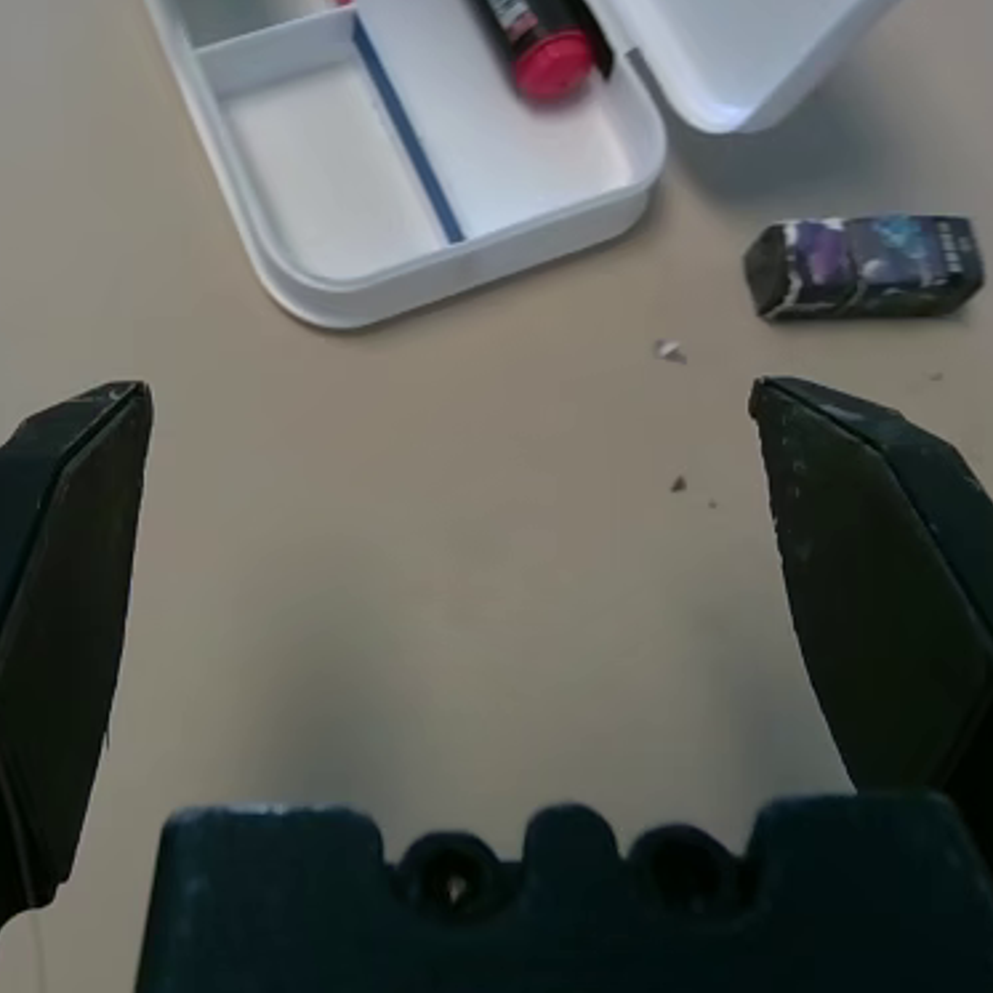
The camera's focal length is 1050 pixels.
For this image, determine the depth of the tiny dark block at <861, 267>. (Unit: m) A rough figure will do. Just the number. 0.21
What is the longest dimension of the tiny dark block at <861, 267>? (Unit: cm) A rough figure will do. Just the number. 5
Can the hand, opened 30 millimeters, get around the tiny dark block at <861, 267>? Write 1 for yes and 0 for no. 1
